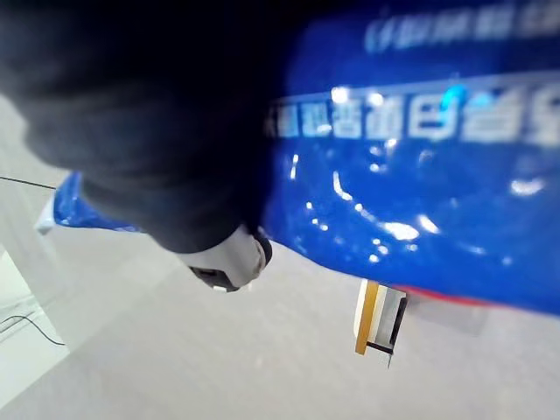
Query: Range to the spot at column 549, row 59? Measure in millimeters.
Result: The camera is 36 millimeters from the spot at column 549, row 59.
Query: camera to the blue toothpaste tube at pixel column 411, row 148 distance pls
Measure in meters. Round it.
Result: Approximately 0.05 meters.
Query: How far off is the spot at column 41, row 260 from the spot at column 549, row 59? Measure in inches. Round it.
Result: 46 inches or so.
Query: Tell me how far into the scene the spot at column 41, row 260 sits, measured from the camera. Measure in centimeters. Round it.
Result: It's 88 centimeters away.
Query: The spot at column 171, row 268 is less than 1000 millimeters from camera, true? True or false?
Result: true
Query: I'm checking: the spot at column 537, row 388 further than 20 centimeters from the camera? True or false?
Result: true
